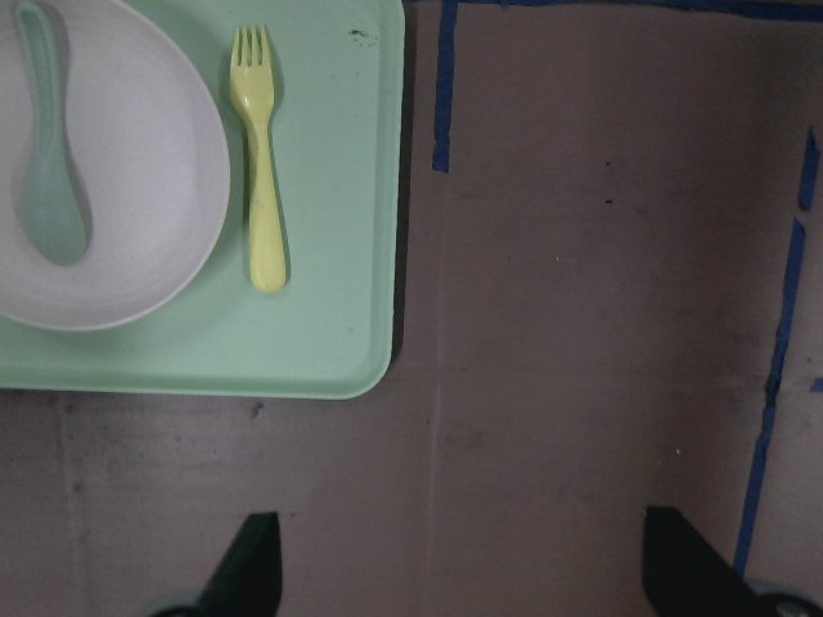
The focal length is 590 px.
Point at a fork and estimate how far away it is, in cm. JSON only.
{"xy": [250, 73], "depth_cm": 34.8}
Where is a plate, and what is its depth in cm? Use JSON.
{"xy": [144, 127], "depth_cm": 35.9}
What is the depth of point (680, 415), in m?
0.414
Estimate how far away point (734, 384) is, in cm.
41.0
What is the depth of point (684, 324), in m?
0.400
